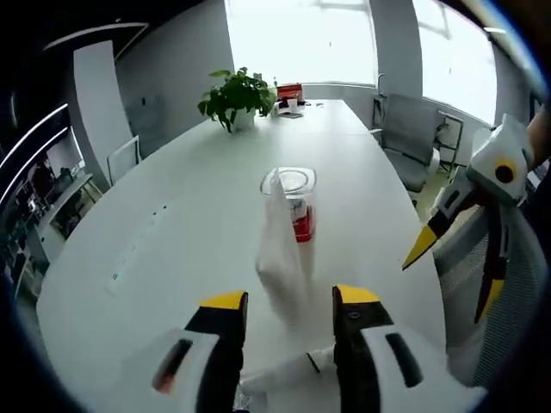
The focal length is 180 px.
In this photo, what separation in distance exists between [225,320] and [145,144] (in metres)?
3.76

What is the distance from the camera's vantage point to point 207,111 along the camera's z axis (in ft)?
2.53

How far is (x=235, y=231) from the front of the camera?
1.081 ft

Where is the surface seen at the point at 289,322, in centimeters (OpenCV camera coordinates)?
(1.3, 14.6, 19.5)

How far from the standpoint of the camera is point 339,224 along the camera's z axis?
31.1 cm

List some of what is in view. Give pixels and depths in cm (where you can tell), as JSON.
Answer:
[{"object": "long white oval table", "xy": [172, 232], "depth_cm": 34.1}, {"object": "white office chair", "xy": [123, 157]}, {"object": "small red box", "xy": [290, 91], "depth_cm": 131.3}, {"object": "green potted plant", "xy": [236, 97], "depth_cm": 69.8}, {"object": "tall white squeeze tube", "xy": [277, 249]}, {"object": "red band", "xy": [303, 228]}]

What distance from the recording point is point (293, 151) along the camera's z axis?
0.57 m

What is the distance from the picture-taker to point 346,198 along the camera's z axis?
363 mm

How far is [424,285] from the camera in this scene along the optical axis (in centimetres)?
19.0

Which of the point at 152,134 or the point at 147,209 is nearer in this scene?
the point at 147,209

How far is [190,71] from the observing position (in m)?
1.82

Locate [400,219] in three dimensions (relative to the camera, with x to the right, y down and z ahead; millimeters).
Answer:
(237, 26, 297)

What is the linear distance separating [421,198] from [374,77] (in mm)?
1537

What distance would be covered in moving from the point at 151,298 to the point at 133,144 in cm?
115.0

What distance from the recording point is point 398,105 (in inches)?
42.11

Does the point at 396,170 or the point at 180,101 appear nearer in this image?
the point at 396,170

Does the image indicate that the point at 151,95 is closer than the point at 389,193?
No

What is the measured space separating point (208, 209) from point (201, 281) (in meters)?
0.18
